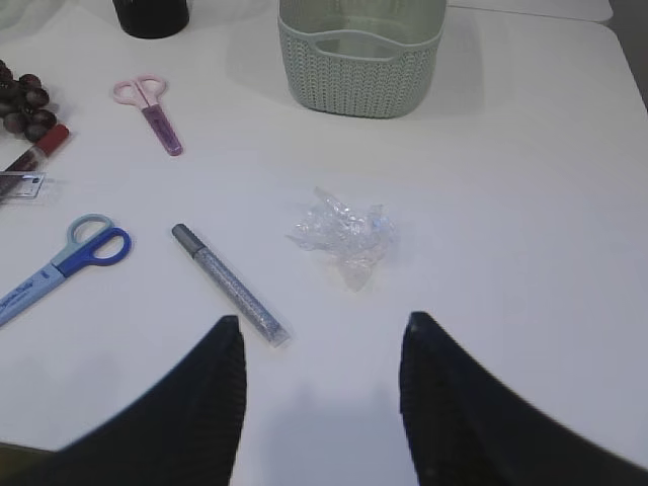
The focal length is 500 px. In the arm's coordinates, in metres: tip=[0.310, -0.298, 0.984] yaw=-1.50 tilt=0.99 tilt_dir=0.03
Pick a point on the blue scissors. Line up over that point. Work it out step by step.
Blue scissors: pixel (77, 255)
Where the gripper would land: (295, 457)
Offset right in the picture ≈ -0.168 m
Offset up in the picture ≈ 0.144 m
Picture right, in the arm's axes = (cos(yaw), sin(yaw)) = (cos(-1.50), sin(-1.50)) = (0.071, -0.997)
Picture up, in the arm's axes = (-sin(yaw), cos(yaw)) = (0.997, 0.071)
Move = offset right × picture right + offset up × picture up = -0.168 × (0.071, -0.997) + 0.144 × (0.997, 0.071) = (0.132, 0.178) m
Target = tip + move = (0.310, -0.298) + (0.132, 0.178) = (0.442, -0.120) m
Length of the move = √(0.132² + 0.178²) = 0.222 m
Already lined up (within 0.02 m)? 0.222 ≥ 0.02, so no
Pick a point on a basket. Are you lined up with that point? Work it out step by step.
Basket: pixel (358, 56)
Where the gripper would land: (295, 457)
Offset right in the picture ≈ 0.052 m
Offset up in the picture ≈ 0.324 m
Picture right, in the arm's axes = (cos(yaw), sin(yaw)) = (cos(-1.50), sin(-1.50)) = (0.071, -0.997)
Picture up, in the arm's axes = (-sin(yaw), cos(yaw)) = (0.997, 0.071)
Move = offset right × picture right + offset up × picture up = 0.052 × (0.071, -0.997) + 0.324 × (0.997, 0.071) = (0.327, -0.029) m
Target = tip + move = (0.310, -0.298) + (0.327, -0.029) = (0.637, -0.327) m
Length of the move = √(0.327² + (-0.029)²) = 0.328 m
Lined up (within 0.02 m)? 0.328 ≥ 0.02, so no
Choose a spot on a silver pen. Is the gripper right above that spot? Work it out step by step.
Silver pen: pixel (259, 316)
Where the gripper would land: (295, 457)
Offset right in the picture ≈ -0.027 m
Offset up in the picture ≈ 0.091 m
Picture right, in the arm's axes = (cos(yaw), sin(yaw)) = (cos(-1.50), sin(-1.50)) = (0.071, -0.997)
Picture up, in the arm's axes = (-sin(yaw), cos(yaw)) = (0.997, 0.071)
Move = offset right × picture right + offset up × picture up = -0.027 × (0.071, -0.997) + 0.091 × (0.997, 0.071) = (0.089, 0.033) m
Target = tip + move = (0.310, -0.298) + (0.089, 0.033) = (0.399, -0.265) m
Length of the move = √(0.089² + 0.033²) = 0.095 m
Lined up (within 0.02 m)? 0.095 ≥ 0.02, so no
